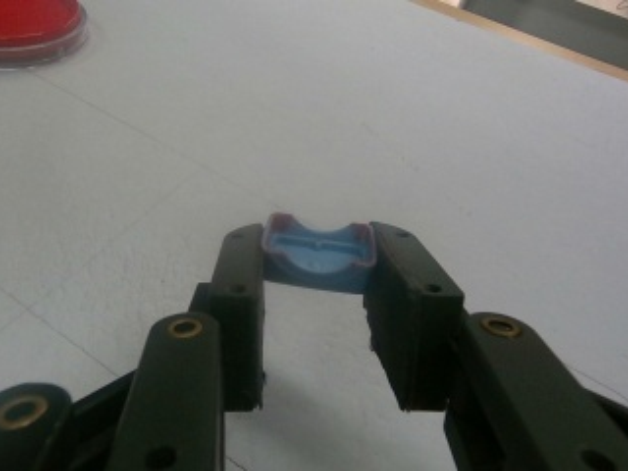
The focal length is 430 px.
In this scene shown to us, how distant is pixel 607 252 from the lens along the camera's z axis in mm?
215

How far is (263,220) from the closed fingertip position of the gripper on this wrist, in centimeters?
6.7

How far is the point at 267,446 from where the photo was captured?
0.393 feet

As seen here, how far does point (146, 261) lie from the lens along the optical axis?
149 mm

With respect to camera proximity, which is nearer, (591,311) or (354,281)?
(354,281)

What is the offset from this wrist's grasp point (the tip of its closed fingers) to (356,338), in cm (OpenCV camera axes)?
(1.5, 2.9, 3.7)

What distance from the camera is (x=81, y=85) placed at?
0.679 ft

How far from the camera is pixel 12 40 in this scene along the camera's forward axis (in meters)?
0.196

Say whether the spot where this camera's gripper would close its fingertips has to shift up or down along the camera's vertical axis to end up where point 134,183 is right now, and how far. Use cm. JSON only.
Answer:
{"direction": "up", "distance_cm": 2.8}

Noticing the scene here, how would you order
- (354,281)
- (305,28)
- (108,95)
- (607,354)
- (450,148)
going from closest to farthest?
(354,281) → (607,354) → (108,95) → (450,148) → (305,28)

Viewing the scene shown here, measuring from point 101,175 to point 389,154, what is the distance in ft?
0.460

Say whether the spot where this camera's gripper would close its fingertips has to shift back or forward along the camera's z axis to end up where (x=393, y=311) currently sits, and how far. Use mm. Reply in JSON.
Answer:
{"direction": "back", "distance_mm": 35}

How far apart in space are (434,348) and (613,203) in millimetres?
227

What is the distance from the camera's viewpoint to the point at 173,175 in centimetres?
18.1

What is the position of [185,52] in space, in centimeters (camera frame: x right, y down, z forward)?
(-7.7, -11.0, 24.8)

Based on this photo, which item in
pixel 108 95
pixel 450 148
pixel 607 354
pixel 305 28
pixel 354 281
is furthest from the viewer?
pixel 305 28

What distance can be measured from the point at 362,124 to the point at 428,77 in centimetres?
8.7

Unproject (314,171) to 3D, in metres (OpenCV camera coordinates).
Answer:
(0.000, -0.030, 0.203)

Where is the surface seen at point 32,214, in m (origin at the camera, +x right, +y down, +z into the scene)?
(-0.106, -0.008, 0.151)

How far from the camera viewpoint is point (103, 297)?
0.137m

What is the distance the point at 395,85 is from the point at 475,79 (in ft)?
0.228

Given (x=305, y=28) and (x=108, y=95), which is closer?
(x=108, y=95)

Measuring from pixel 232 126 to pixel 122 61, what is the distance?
0.261 ft

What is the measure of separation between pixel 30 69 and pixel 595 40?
1.665m

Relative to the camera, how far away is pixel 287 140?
214mm

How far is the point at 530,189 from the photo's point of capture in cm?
23.4
